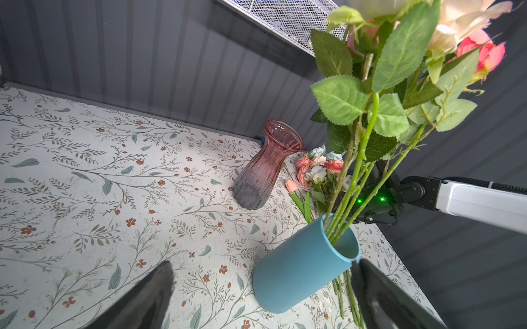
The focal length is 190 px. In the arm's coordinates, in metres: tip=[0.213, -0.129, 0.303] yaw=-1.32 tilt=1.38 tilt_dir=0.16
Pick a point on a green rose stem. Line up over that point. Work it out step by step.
Green rose stem: pixel (416, 139)
Where the gripper would land: below the picture
Gap right in the picture: about 0.191 m
Gap up in the picture: about 0.161 m
Picture right, in the arm's axes = (cos(yaw), sin(yaw)) = (cos(-1.32), sin(-1.32)) = (0.248, -0.969)
Picture up, in the arm's axes = (-sin(yaw), cos(yaw)) = (0.969, 0.248)
Move = gap right * picture right + gap up * picture up = 0.191 * (0.248, -0.969) + 0.161 * (0.969, 0.248) = (0.203, -0.145) m
Goal = tip + move = (0.213, -0.129) + (0.203, -0.145) = (0.416, -0.274) m
Length of the move = sqrt(0.203^2 + (-0.145)^2) = 0.249 m
Already lined up (within 0.02 m)? 0.249 >= 0.02, so no
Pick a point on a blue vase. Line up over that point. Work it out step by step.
Blue vase: pixel (304, 263)
Where the gripper would land: below the picture
Gap right in the picture: about 0.133 m
Gap up in the picture: about 0.086 m
Picture right, in the arm's axes = (cos(yaw), sin(yaw)) = (cos(-1.32), sin(-1.32)) = (0.248, -0.969)
Picture up, in the arm's axes = (-sin(yaw), cos(yaw)) = (0.969, 0.248)
Move = gap right * picture right + gap up * picture up = 0.133 * (0.248, -0.969) + 0.086 * (0.969, 0.248) = (0.116, -0.108) m
Goal = tip + move = (0.213, -0.129) + (0.116, -0.108) = (0.329, -0.237) m
Length of the move = sqrt(0.116^2 + (-0.108)^2) = 0.158 m
Already lined up (within 0.02 m)? 0.158 >= 0.02, so no
